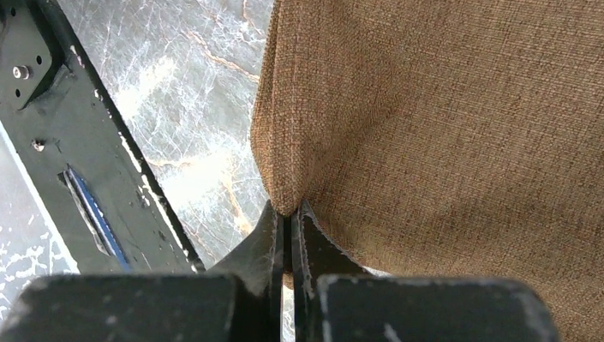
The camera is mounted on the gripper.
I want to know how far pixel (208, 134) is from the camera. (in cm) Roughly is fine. 21 centimetres
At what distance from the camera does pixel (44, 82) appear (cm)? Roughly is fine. 26 centimetres
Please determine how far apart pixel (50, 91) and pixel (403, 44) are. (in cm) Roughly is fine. 25 centimetres
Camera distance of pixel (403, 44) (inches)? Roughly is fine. 5 inches
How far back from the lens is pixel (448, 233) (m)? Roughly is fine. 0.15 metres
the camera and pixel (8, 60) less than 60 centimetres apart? Yes
